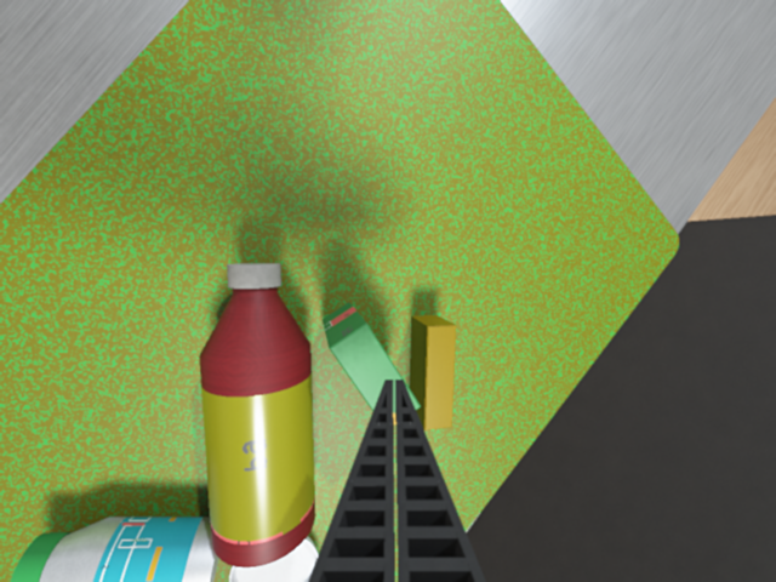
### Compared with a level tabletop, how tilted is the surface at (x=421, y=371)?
about 88°

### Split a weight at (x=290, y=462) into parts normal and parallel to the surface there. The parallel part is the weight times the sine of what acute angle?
about 35°

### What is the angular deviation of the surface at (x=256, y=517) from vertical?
about 89°

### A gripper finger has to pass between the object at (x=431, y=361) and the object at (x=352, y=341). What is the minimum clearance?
about 1.7 cm

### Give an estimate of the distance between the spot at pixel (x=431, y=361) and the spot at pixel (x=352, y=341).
about 7.6 cm

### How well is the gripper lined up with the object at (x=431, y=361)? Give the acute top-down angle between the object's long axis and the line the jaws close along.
about 88°

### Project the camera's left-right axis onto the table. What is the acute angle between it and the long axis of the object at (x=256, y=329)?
about 90°

